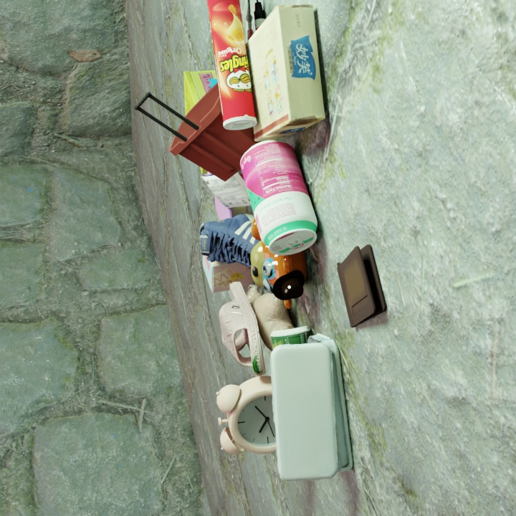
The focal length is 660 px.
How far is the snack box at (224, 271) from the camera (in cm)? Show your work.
Opposite edges: (204, 273), (250, 273)
Actual size ≈ 10.1 cm
Apparent size = 250 − 204 = 46 px
Depth = focal length × actual size ÷ apparent size = 660 × 10.1 ÷ 46 = 144.9 cm
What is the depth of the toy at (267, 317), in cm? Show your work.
Opposite edges: (249, 286), (272, 349)
Actual size ≈ 12.8 cm
Apparent size = √((272 − 249)² + (349 − 286)²) = 67 px
Depth = focal length × actual size ÷ apparent size = 660 × 12.8 ÷ 67 = 126.1 cm
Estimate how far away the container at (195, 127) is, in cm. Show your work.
Opposite edges: (150, 93), (218, 177)
Actual size ≈ 18.0 cm
Apparent size = √((218 − 150)² + (177 − 93)²) = 108 px
Depth = focal length × actual size ÷ apparent size = 660 × 18.0 ÷ 108 = 110.0 cm
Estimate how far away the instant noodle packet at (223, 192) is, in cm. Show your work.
Opposite edges: (202, 175), (249, 205)
Actual size ≈ 11.2 cm
Apparent size = √((249 − 202)² + (205 − 175)²) = 56 px
Depth = focal length × actual size ÷ apparent size = 660 × 11.2 ÷ 56 = 132.0 cm
